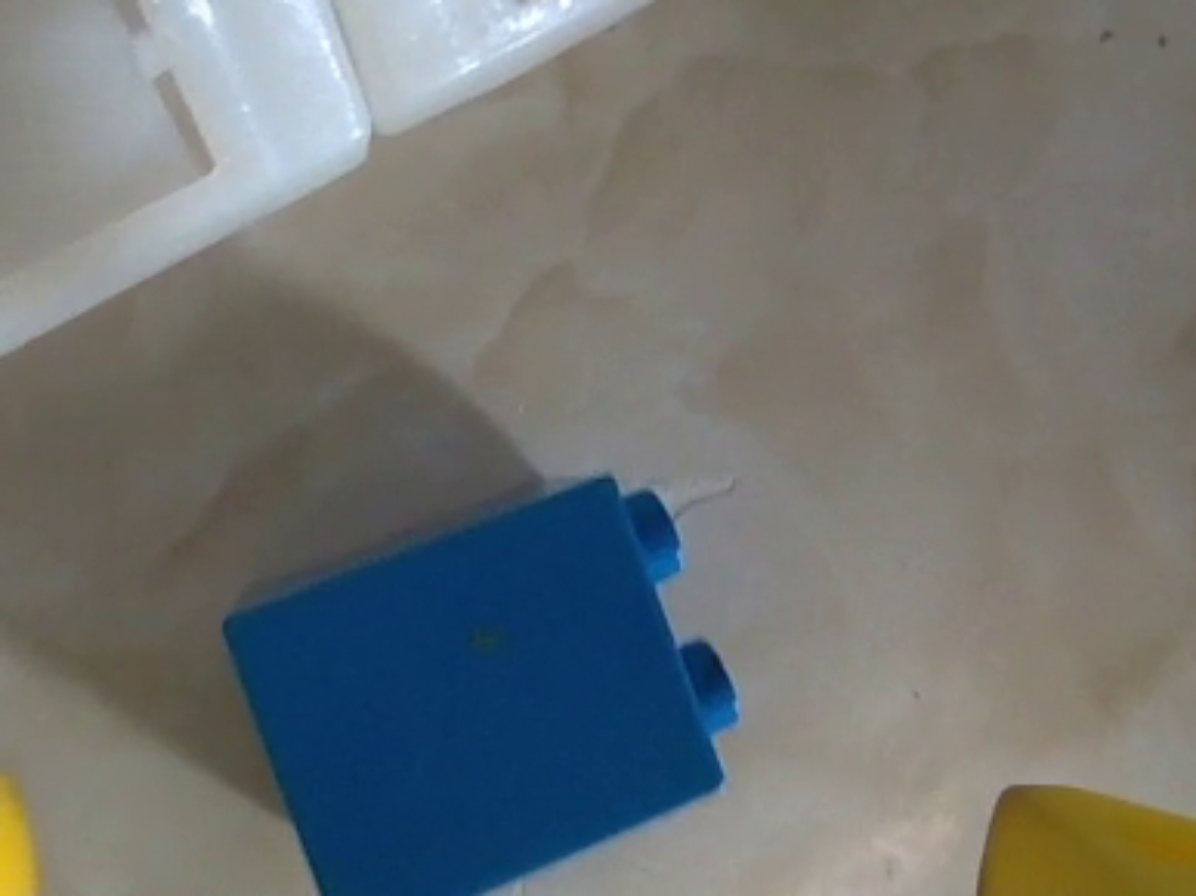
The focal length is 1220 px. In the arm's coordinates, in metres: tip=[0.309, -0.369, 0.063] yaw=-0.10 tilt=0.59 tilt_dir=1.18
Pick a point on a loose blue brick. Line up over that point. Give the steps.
Loose blue brick: pixel (474, 699)
Where the gripper would land: (475, 799)
Gap right in the image ≈ 0.000 m
Gap up in the image ≈ 0.009 m
Image right, in the arm's axes = (cos(yaw), sin(yaw)) = (cos(-0.10), sin(-0.10)) = (0.995, -0.100)
Image up, in the arm's axes = (-sin(yaw), cos(yaw)) = (0.100, 0.995)
Move = gap right × image right + gap up × image up = 0.000 × (0.995, -0.100) + 0.009 × (0.100, 0.995) = (0.001, 0.009) m
Goal = tip + move = (0.309, -0.369) + (0.001, 0.009) = (0.310, -0.360) m
Distance to move = √(0.001² + 0.009²) = 0.009 m
Lined up before moving (within 0.02 m)? 0.009 < 0.02, so yes
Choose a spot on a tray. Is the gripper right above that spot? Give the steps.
Tray: pixel (273, 20)
Where the gripper would land: (475, 799)
Gap right in the image ≈ -0.020 m
Gap up in the image ≈ 0.066 m
Image right, in the arm's axes = (cos(yaw), sin(yaw)) = (cos(-0.10), sin(-0.10)) = (0.995, -0.100)
Image up, in the arm's axes = (-sin(yaw), cos(yaw)) = (0.100, 0.995)
Move = gap right × image right + gap up × image up = -0.020 × (0.995, -0.100) + 0.066 × (0.100, 0.995) = (-0.013, 0.068) m
Goal = tip + move = (0.309, -0.369) + (-0.013, 0.068) = (0.296, -0.301) m
Distance to move = √((-0.013)² + 0.068²) = 0.069 m
Lined up (within 0.02 m)? 0.069 ≥ 0.02, so no
